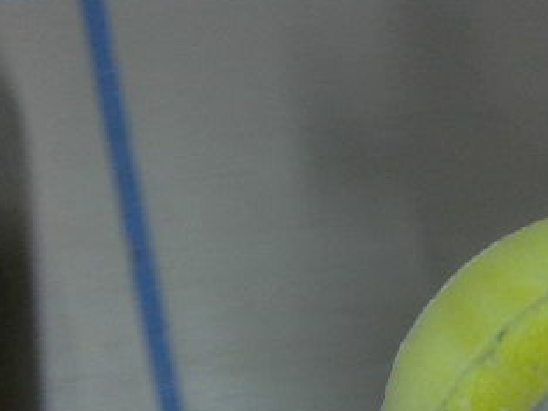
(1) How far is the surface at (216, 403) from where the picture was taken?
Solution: 0.355 m
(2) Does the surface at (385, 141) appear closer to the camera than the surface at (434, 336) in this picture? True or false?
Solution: False
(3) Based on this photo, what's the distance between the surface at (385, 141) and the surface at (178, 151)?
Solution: 0.087 m
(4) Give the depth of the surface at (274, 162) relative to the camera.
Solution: 0.346 m
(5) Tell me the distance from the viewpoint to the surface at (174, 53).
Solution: 0.344 m
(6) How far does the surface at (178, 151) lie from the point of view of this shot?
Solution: 0.347 m
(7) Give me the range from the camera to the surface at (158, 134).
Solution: 0.346 m
